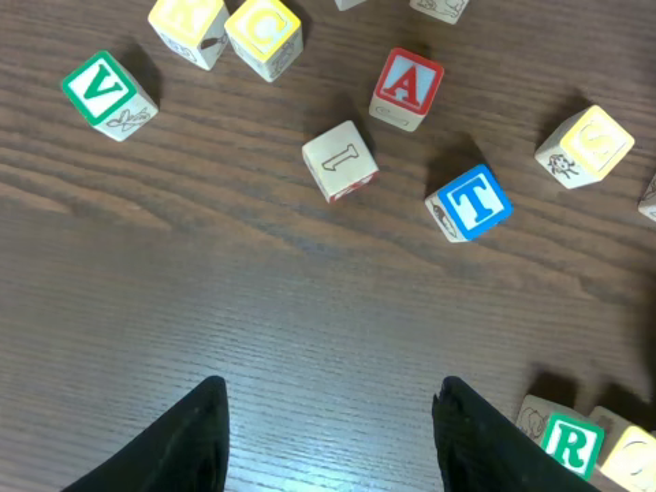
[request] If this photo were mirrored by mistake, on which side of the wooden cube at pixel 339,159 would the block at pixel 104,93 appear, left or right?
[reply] Right
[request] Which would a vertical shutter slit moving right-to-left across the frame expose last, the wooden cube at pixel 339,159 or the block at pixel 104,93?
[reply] The block
